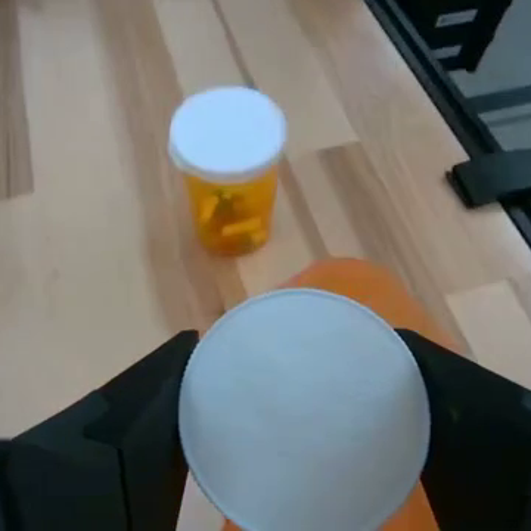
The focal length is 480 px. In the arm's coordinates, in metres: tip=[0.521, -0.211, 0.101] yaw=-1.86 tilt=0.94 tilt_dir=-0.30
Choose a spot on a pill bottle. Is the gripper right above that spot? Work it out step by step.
Pill bottle: at (307, 406)
Spot straight below the gripper: (301, 353)
Error right in the image ≈ -0.001 m
Error up in the image ≈ -0.017 m
Image right, in the arm's axes = (cos(yaw), sin(yaw)) = (cos(-1.86), sin(-1.86)) = (-0.285, -0.958)
Image up, in the arm's axes = (-sin(yaw), cos(yaw)) = (0.958, -0.285)
Move = error right * image right + error up * image up = -0.001 * (-0.285, -0.958) + (-0.017) * (0.958, -0.285) = (-0.016, 0.006) m
Goal = tip + move = (0.521, -0.211) + (-0.016, 0.006) = (0.505, -0.205) m
Length of the move = sqrt((-0.016)^2 + 0.006^2) = 0.017 m
Lined up (within 0.02 m)? 0.017 < 0.02, so yes
